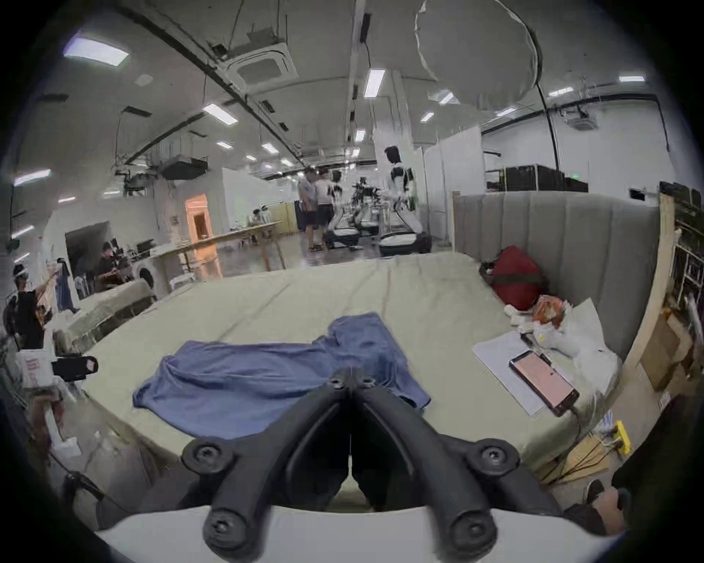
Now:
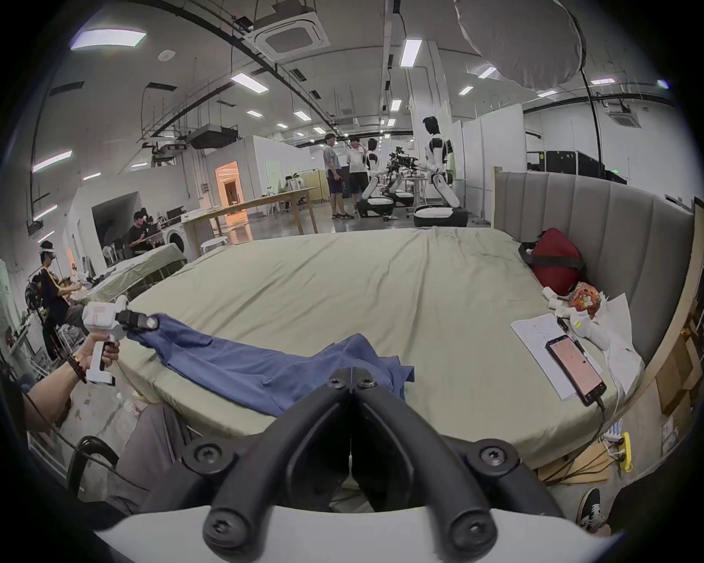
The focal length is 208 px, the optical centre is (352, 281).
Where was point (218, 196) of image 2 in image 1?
[187, 229]
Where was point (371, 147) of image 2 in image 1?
[335, 179]
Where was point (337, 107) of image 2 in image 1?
[303, 139]
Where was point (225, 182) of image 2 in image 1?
[194, 215]
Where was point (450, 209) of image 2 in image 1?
[414, 235]
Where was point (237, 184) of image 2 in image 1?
[206, 218]
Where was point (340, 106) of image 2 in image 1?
[306, 138]
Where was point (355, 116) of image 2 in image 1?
[320, 147]
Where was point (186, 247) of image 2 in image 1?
[155, 284]
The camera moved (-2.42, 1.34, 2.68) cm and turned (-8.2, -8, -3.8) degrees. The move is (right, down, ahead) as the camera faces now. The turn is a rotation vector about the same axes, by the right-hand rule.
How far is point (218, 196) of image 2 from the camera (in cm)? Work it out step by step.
Match in image 1: (187, 229)
Lens distortion: too large to triangulate
Depth by eye ~ 650.1 cm
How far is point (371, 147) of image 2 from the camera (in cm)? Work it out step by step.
Match in image 1: (335, 179)
Lens distortion: too large to triangulate
Depth by eye ~ 340.7 cm
